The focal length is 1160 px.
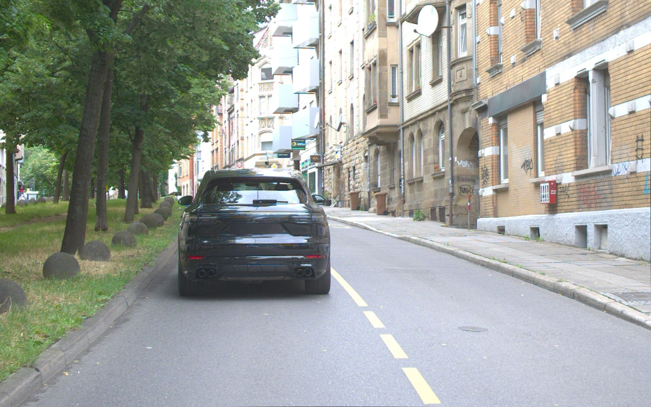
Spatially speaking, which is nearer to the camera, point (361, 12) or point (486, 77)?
point (486, 77)

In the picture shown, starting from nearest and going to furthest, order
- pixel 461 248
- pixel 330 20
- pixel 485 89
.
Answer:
1. pixel 461 248
2. pixel 485 89
3. pixel 330 20

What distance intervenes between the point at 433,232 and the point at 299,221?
64.6 feet

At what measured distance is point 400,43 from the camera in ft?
150

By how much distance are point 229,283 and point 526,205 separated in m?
16.8

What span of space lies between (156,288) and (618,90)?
1097 cm

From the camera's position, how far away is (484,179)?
3598 centimetres

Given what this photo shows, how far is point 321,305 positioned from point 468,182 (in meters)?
22.1

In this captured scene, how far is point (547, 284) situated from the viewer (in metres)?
17.5

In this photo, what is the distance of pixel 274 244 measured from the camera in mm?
14006

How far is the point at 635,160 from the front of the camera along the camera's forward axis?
2111 cm

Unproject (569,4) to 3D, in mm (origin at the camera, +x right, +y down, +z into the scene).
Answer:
(5330, -4202, 25167)

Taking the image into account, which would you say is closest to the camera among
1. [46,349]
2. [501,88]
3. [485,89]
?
[46,349]

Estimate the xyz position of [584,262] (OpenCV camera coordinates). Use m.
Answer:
(4.60, 1.10, 20.47)

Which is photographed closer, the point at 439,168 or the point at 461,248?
the point at 461,248

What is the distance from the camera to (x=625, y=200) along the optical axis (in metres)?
21.6

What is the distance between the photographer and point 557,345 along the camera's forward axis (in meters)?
11.3

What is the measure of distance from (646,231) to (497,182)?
38.3 ft

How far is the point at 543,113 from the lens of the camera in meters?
27.8

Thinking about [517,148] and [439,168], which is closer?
[517,148]

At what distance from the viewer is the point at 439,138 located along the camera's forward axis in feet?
131

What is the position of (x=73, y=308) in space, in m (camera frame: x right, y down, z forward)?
(-2.66, 1.15, 12.33)

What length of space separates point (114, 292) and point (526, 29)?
17508 mm
